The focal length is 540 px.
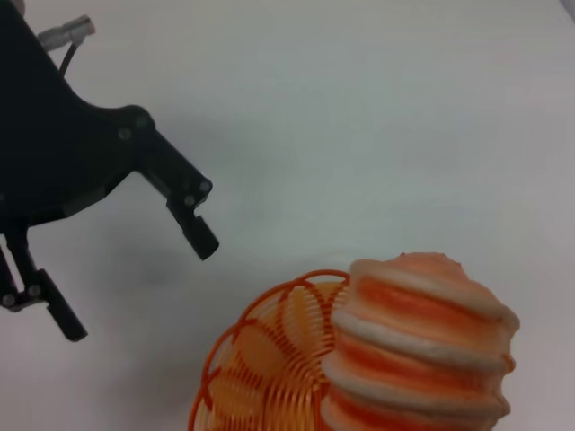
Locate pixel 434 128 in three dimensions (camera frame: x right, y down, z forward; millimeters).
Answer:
(112, -70, 434)

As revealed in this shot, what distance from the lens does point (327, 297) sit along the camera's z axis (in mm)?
324

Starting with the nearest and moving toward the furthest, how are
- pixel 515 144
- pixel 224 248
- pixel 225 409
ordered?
pixel 225 409, pixel 224 248, pixel 515 144

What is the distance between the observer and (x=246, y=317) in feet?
1.036

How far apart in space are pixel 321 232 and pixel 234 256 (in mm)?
61

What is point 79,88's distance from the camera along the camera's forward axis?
1.423 feet

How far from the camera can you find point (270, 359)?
11.95 inches

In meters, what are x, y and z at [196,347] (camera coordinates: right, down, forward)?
(-0.057, 0.076, 0.318)

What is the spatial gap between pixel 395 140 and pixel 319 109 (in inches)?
2.60

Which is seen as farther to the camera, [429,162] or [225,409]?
[429,162]

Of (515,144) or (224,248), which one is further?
(515,144)

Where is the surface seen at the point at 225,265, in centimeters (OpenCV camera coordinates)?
(-4.4, 3.1, 35.0)

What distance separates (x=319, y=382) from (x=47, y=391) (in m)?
0.148

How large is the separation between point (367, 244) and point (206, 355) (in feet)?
0.419

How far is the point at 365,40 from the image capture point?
0.493 meters

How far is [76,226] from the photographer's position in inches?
14.19

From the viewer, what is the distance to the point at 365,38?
49.5 cm

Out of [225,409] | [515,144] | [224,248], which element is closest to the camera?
[225,409]

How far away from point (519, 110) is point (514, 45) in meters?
0.088

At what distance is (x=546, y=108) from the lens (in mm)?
455

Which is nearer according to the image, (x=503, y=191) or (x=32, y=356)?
(x=32, y=356)

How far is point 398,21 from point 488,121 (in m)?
0.141

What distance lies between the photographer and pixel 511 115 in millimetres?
448
